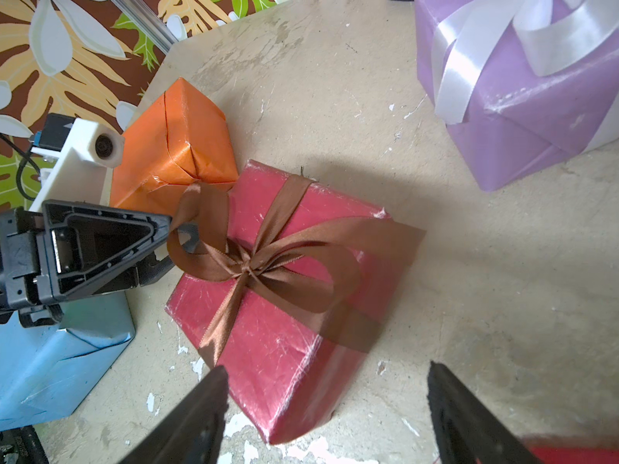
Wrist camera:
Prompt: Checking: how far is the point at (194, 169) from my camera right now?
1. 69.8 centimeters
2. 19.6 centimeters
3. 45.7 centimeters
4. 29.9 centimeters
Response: 4

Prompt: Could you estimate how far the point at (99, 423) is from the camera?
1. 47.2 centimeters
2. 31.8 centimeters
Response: 2

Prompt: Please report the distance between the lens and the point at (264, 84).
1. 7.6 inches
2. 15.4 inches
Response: 2

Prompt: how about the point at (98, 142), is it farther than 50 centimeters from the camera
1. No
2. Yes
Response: 1

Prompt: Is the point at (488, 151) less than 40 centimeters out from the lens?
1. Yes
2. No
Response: 1

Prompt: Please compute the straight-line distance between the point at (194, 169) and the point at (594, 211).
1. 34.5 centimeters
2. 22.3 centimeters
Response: 1

